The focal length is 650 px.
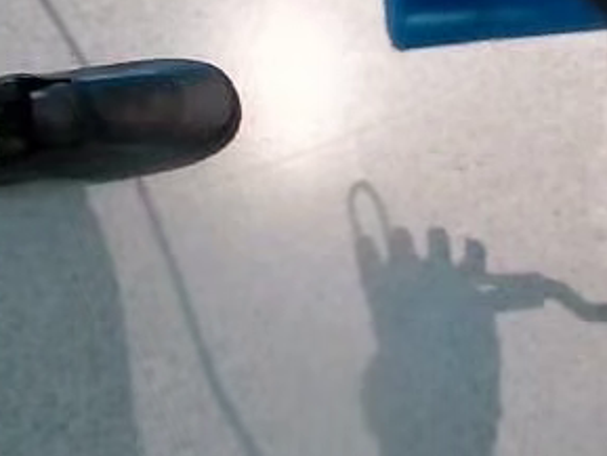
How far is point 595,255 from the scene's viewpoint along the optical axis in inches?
16.30

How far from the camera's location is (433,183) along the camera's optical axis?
43.8 cm

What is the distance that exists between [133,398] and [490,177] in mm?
267

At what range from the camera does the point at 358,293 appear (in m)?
0.432

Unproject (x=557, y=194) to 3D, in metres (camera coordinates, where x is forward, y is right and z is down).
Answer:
(0.425, 0.172, -0.022)

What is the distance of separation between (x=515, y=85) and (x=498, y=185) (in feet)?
0.247

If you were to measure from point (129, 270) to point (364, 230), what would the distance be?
0.153 meters

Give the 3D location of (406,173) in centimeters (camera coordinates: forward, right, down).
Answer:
(44.2, 7.0, -3.7)

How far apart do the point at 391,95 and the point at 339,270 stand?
127 mm

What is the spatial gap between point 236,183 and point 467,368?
19.5 cm

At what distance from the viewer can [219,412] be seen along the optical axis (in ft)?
1.416

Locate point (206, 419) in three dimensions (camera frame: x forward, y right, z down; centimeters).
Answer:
(43.2, -5.6, 11.7)

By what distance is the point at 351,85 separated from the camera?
458 mm

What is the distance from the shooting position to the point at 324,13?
1.538ft

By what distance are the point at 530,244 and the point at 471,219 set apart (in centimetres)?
4.3

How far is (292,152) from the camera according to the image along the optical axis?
1.496ft

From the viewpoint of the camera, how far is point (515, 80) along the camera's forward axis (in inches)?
17.46

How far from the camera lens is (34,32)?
0.482 meters
